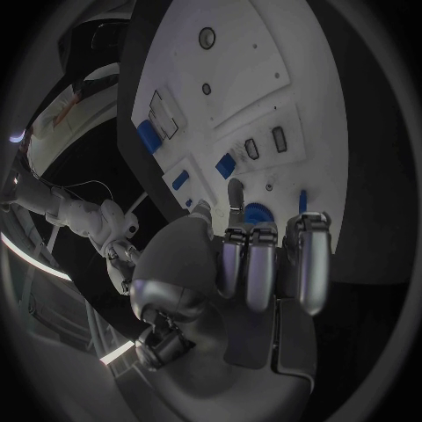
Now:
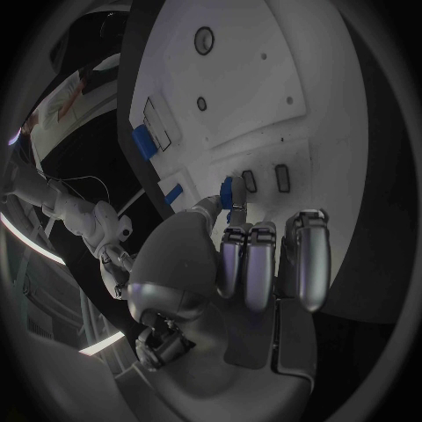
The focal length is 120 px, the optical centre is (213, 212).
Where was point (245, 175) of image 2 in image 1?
[248, 144]
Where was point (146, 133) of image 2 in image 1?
[150, 127]
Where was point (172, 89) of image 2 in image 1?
[177, 81]
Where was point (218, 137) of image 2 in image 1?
[222, 115]
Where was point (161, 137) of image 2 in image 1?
[167, 126]
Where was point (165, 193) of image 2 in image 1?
[170, 184]
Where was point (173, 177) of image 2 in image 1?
[179, 164]
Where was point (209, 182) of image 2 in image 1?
[214, 161]
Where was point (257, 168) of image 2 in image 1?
[257, 135]
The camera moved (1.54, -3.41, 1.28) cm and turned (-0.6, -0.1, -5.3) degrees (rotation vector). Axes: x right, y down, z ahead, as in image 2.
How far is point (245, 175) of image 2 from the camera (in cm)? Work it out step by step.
Same point in image 1: (248, 144)
Lens distortion: too large to triangulate
Depth ~ 12.6 cm
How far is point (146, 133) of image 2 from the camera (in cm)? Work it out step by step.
Same point in image 1: (150, 127)
Lens distortion: too large to triangulate
Depth ~ 20.6 cm
